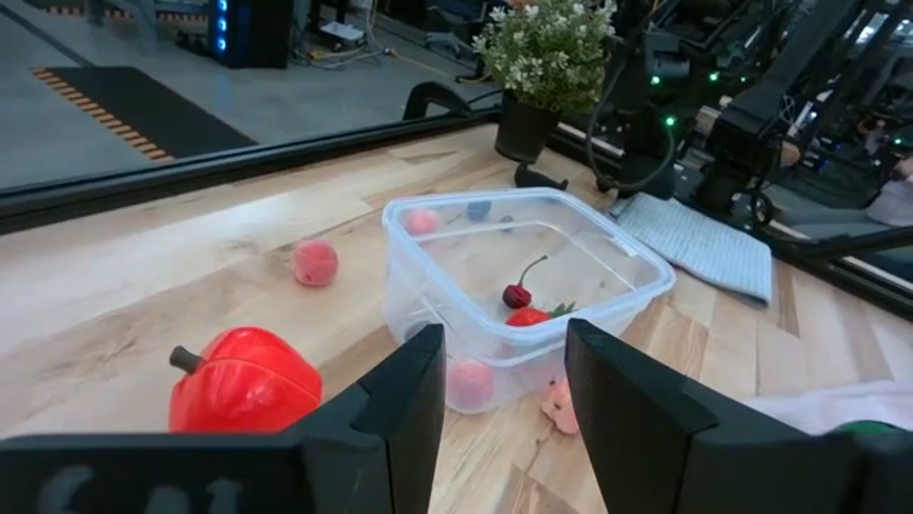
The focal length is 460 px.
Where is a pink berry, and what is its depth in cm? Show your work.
Pixel: (315, 261)
Edges: (315, 240), (315, 286)
Size in the image = 286 − 240 = 46 px
Physical size ≈ 3.1 cm
Depth = focal length × physical size / size in the image = 460 × 3.1 / 46 = 31.0 cm
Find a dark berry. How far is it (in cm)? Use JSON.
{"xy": [480, 207], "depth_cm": 30.6}
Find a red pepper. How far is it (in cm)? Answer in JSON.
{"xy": [248, 390], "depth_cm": 18.6}
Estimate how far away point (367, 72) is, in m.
3.918
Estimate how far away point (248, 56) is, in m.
3.118
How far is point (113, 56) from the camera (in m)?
2.643
